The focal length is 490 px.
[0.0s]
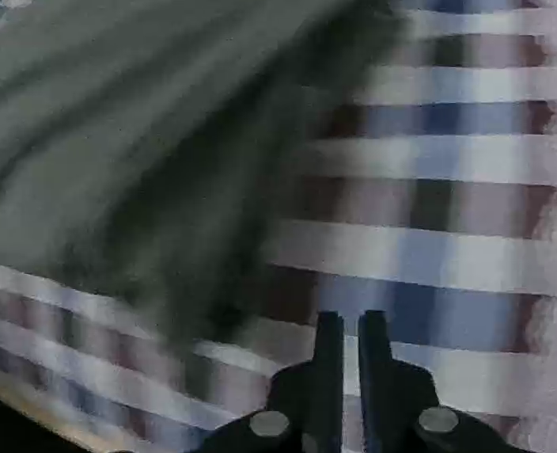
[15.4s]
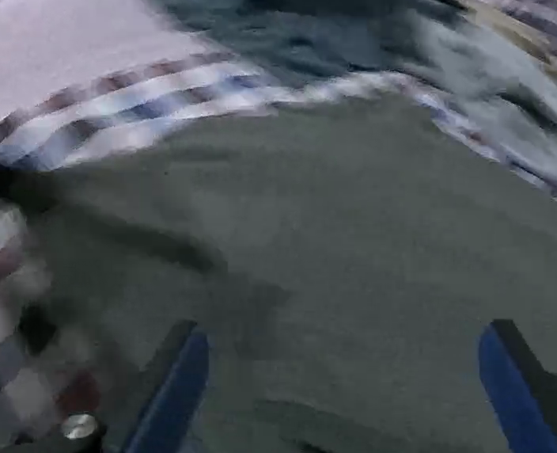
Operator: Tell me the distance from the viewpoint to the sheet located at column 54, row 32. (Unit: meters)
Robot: 0.419 meters.
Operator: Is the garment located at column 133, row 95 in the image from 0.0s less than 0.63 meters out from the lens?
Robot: Yes.
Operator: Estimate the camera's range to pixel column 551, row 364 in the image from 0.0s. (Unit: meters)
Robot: 0.167 meters.
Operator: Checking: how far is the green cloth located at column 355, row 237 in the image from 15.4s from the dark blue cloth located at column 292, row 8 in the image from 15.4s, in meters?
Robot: 0.378 meters.
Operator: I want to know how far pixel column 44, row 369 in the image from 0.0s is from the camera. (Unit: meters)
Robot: 0.309 meters.
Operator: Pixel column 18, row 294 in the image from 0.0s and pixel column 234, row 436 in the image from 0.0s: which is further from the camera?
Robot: Pixel column 18, row 294 in the image from 0.0s.
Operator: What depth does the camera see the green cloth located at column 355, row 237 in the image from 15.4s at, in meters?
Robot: 0.284 meters.
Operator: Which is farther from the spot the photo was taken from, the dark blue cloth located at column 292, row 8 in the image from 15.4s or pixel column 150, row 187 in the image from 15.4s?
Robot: The dark blue cloth located at column 292, row 8 in the image from 15.4s.
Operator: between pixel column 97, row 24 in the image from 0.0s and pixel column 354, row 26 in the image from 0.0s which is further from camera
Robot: Pixel column 97, row 24 in the image from 0.0s.
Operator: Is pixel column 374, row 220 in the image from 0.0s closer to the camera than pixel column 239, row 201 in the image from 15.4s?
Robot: Yes.
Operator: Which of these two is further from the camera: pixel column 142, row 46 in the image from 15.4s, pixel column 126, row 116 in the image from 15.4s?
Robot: Pixel column 142, row 46 in the image from 15.4s.
